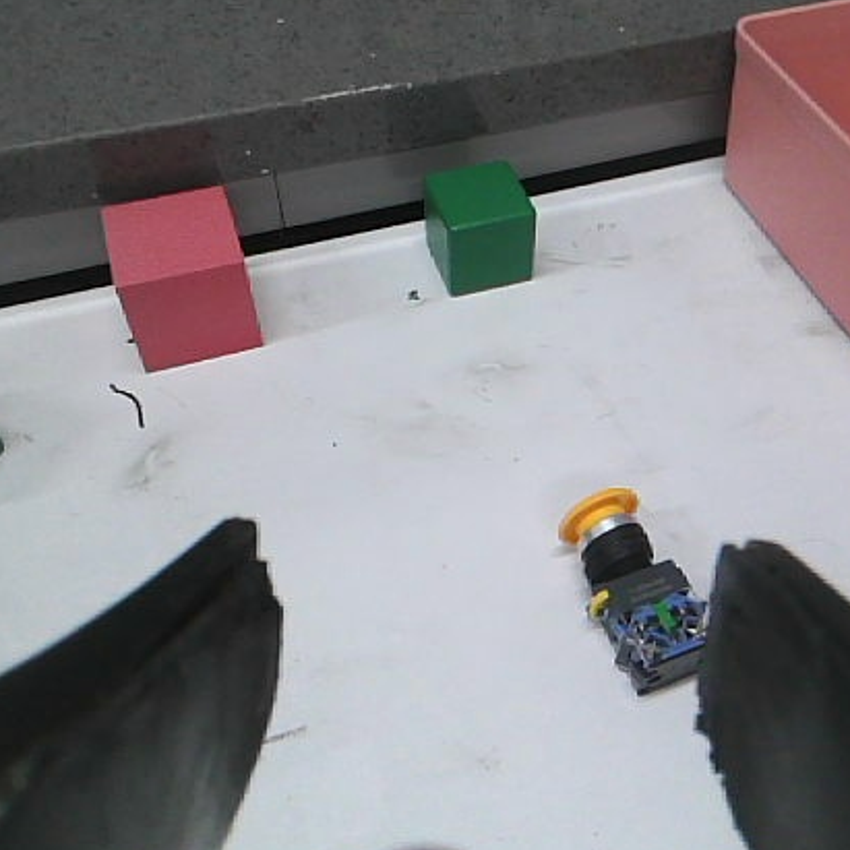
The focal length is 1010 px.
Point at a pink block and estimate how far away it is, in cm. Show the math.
Position in the image: (174, 253)
Endpoints: (163, 197), (198, 358)
Size in pixels = √((198 - 163)² + (358 - 197)²) = 165 px
Real size ≈ 8.2 cm
Depth = focal length × real size / size in pixels = 1010 × 8.2 / 165 = 50.2 cm
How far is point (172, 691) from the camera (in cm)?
8.5
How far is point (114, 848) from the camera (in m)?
0.08
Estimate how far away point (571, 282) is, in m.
0.56
